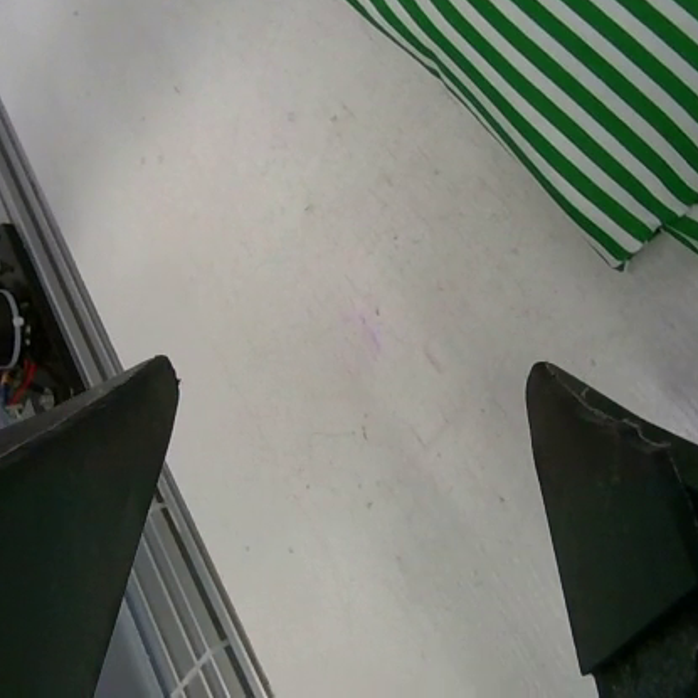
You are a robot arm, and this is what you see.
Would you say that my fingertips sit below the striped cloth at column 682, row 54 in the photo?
Yes.

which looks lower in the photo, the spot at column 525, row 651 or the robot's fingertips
The spot at column 525, row 651.

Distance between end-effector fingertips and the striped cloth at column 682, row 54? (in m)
About 0.152 m.

